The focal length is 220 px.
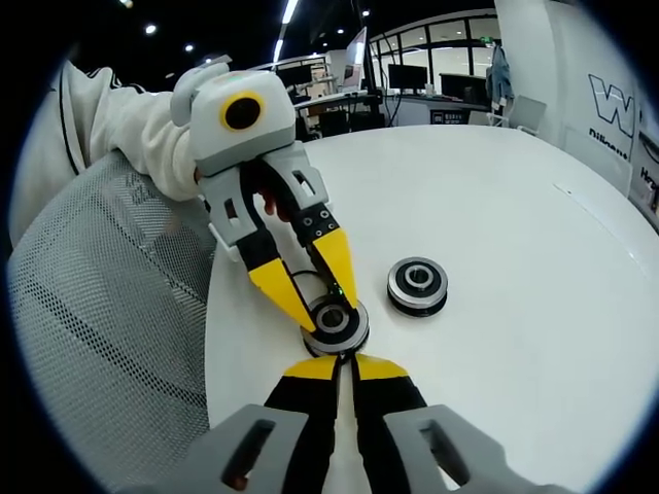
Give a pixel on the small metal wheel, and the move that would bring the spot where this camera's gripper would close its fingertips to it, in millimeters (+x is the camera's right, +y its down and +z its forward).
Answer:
(336,320), offset (-6, -22, -2)

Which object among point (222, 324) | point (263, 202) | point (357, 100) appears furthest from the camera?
point (357, 100)

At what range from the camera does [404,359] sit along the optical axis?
0.12 m

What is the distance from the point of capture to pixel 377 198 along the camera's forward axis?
0.840ft

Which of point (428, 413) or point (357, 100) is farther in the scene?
point (357, 100)

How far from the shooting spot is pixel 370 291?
0.517ft

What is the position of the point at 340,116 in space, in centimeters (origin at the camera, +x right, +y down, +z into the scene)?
(0.9, -201.1, 277.3)

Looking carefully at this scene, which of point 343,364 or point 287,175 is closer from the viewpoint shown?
point 343,364

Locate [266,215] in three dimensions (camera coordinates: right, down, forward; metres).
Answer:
(-0.093, -0.048, 0.264)

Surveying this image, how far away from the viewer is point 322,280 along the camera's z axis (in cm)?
17.3

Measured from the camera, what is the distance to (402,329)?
131 mm

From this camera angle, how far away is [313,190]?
140 mm

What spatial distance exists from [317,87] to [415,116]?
2347 millimetres

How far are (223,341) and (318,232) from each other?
0.361 feet

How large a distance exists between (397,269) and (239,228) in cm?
10.7

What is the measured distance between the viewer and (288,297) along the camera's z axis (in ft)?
0.38

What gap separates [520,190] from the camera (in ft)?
0.78

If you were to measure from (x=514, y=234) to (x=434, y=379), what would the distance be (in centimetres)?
17.6
